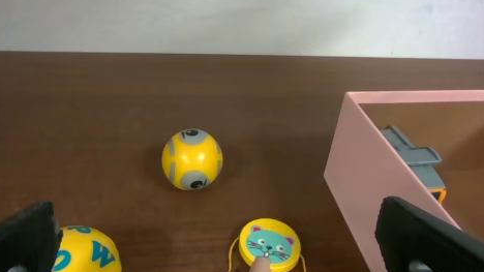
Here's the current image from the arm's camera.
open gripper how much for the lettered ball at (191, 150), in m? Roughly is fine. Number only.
0.06
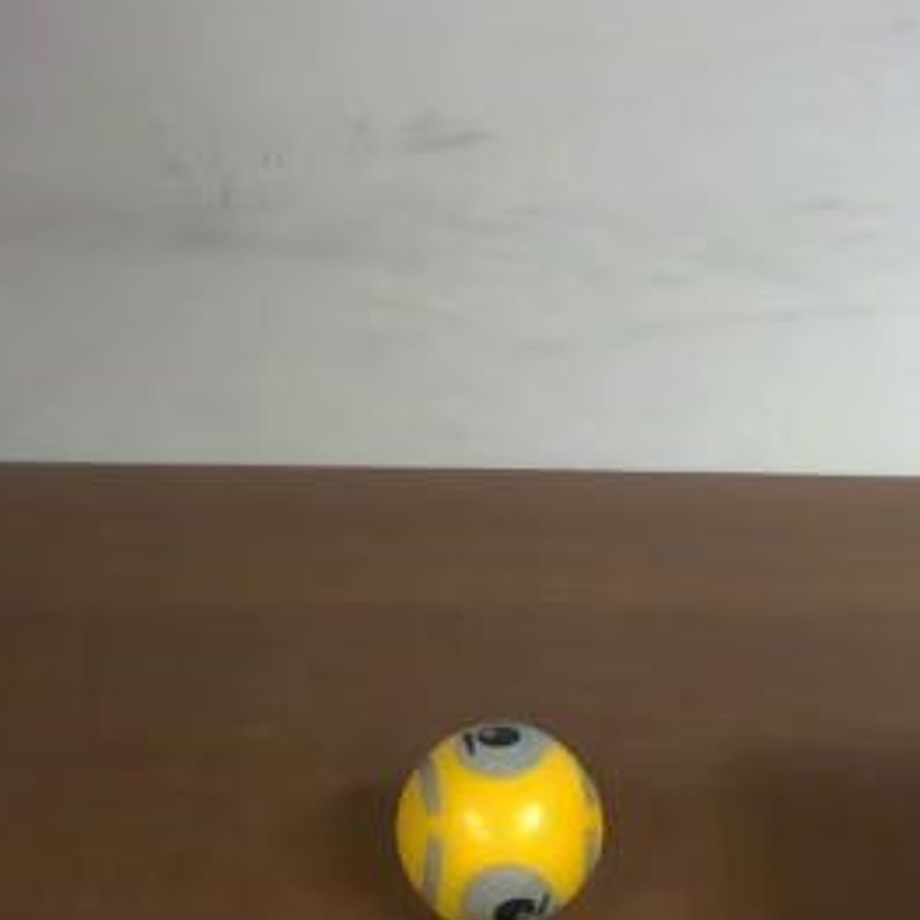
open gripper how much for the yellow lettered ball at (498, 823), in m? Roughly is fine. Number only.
0.06
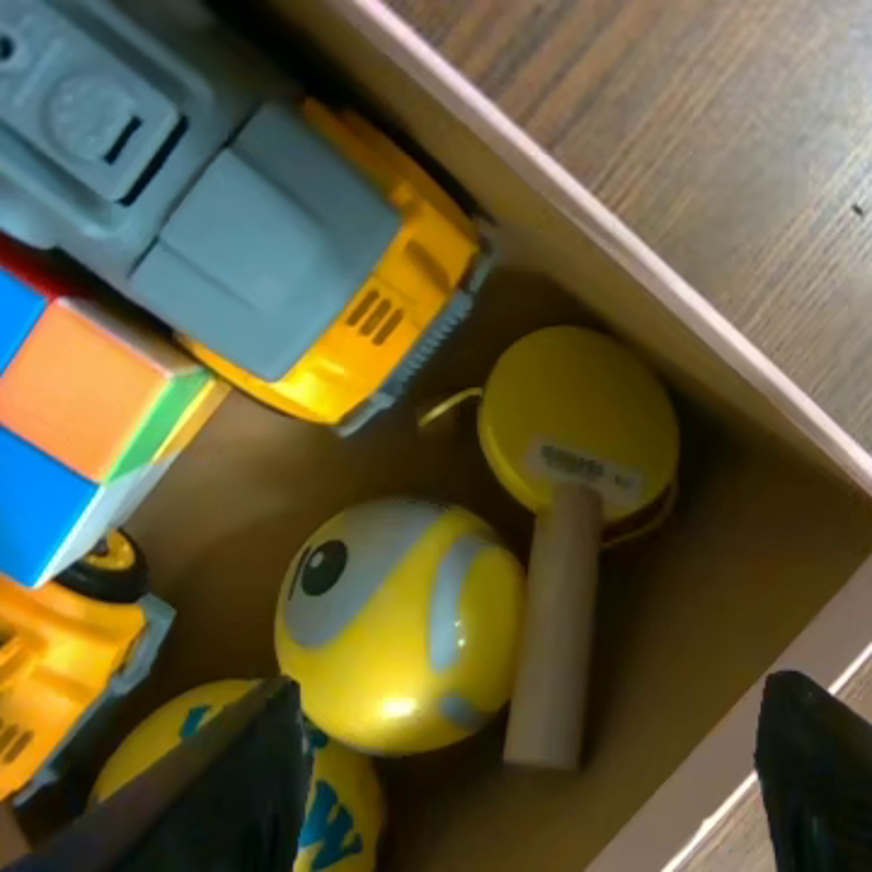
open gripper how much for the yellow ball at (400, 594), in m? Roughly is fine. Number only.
0.05
